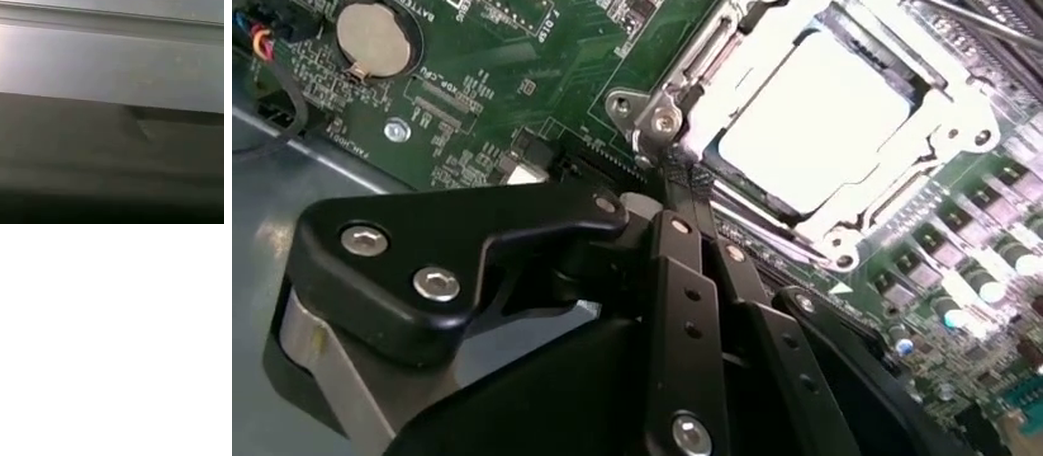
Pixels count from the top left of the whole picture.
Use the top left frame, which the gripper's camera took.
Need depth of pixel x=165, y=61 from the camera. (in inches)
Depth: 7.8 in.
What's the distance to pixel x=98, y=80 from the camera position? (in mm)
The depth is 199 mm.
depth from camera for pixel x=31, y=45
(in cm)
The camera is 19.7 cm from pixel x=31, y=45.
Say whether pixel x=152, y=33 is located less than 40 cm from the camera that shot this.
Yep.
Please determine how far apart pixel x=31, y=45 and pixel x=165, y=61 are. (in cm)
Around 6.1 cm.
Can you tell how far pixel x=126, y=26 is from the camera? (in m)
Somewhere near 0.195 m.
